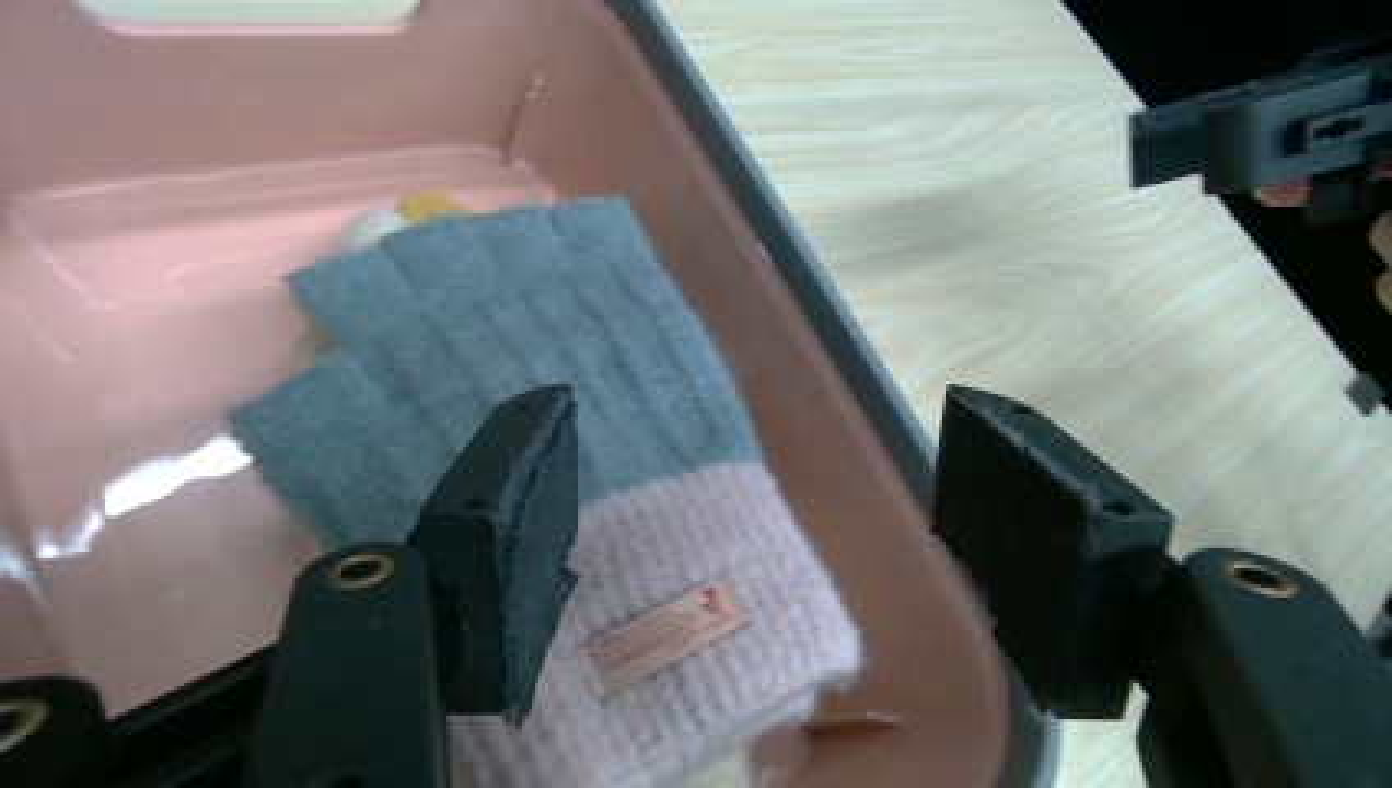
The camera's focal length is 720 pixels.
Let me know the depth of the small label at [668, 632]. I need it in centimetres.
13.2 centimeters or so.
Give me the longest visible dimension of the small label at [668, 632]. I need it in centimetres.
Estimated 3.1 centimeters.
